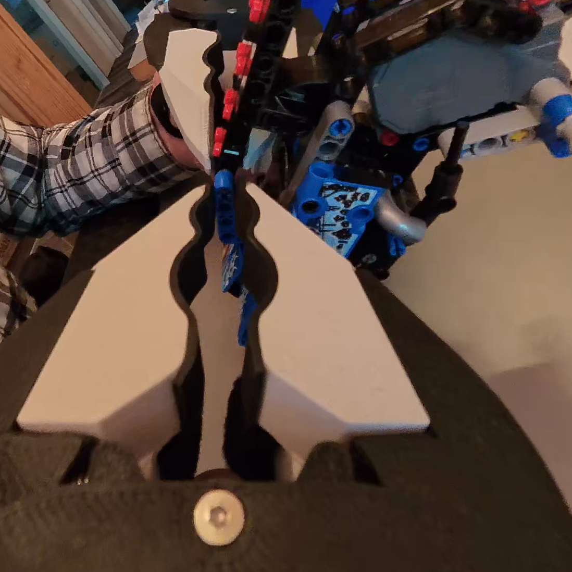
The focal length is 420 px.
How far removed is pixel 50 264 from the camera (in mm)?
599

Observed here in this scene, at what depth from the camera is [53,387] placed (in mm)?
66

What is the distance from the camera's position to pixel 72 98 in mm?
706

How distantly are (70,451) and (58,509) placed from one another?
0.010 m

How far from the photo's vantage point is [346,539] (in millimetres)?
54

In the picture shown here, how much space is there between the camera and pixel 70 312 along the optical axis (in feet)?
0.257

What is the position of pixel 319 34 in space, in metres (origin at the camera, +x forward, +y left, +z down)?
(0.194, -0.015, -0.124)

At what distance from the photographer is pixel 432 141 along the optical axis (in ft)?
0.402

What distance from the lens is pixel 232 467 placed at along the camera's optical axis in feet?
0.723

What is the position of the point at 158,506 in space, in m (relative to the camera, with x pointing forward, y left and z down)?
(0.053, 0.016, 0.026)

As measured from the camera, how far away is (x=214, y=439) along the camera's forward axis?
0.234 meters

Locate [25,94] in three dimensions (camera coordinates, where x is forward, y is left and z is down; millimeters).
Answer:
(594, 428, -314)

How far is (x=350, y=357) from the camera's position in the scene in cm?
7.9
